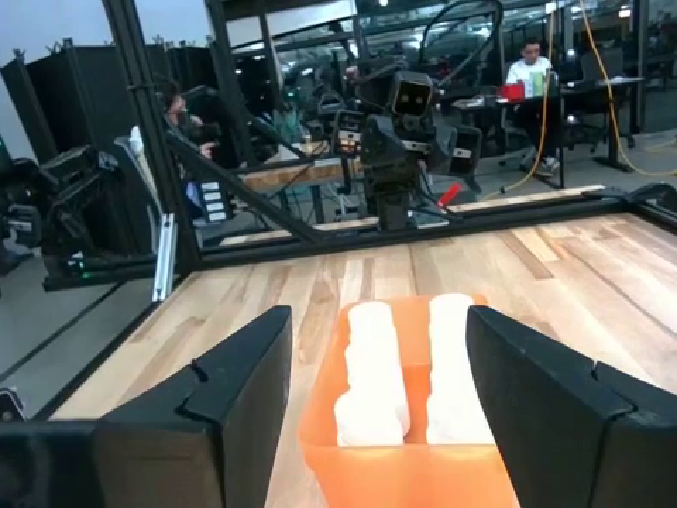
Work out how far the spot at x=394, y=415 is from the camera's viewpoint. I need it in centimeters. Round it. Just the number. 28
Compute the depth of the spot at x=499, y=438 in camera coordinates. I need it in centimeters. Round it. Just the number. 9
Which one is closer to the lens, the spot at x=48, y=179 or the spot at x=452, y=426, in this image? spot at x=452, y=426
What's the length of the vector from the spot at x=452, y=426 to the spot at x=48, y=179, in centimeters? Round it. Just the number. 76
